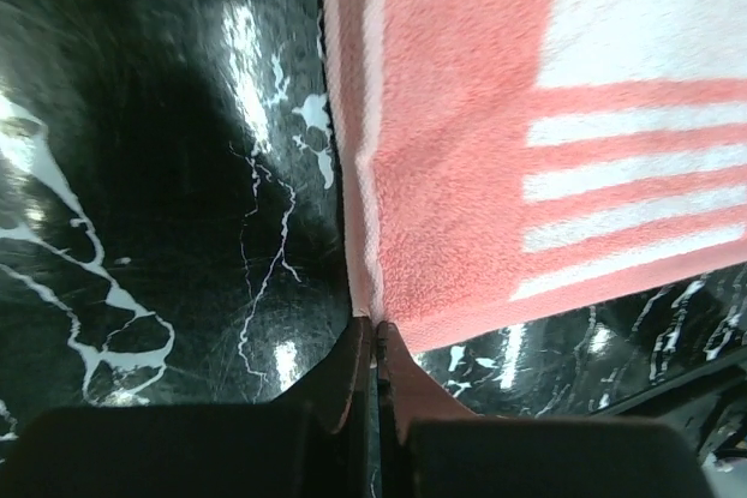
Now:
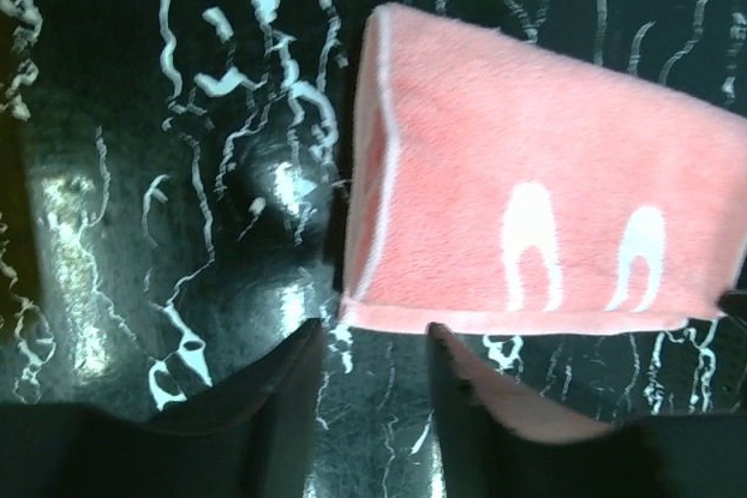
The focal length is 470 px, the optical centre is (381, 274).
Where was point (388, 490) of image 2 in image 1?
hidden
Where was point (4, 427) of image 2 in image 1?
on the gripper
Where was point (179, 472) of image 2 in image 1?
on the gripper
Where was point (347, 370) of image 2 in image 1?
[327, 183]
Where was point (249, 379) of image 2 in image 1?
on the gripper
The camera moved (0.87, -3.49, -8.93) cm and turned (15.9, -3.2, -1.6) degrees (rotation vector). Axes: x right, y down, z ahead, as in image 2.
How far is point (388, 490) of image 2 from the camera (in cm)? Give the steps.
Match in image 1: hidden, so can't triangulate
Estimated depth ≈ 25.9 cm
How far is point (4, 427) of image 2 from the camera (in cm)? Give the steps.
Match in image 1: it moves with the camera, so can't triangulate
Estimated depth ≈ 3.4 cm
